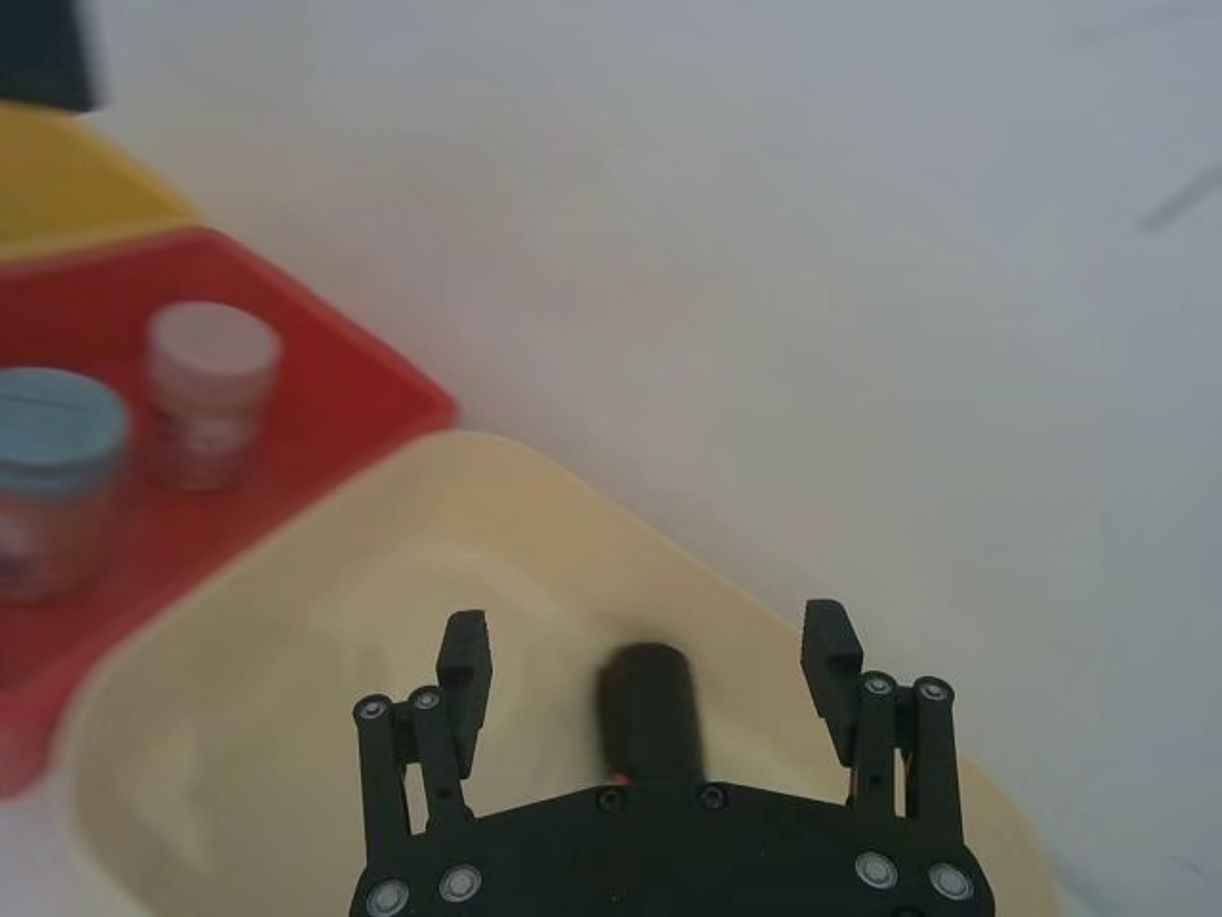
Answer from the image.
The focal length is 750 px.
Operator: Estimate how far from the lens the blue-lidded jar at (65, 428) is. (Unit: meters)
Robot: 0.254m.
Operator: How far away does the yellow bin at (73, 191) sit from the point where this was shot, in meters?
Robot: 0.396m.
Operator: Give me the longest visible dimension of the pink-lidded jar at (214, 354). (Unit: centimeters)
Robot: 8.3cm.
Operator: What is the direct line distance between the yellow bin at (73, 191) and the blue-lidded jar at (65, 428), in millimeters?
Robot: 218mm.
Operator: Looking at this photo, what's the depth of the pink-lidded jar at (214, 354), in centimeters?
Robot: 31.3cm.
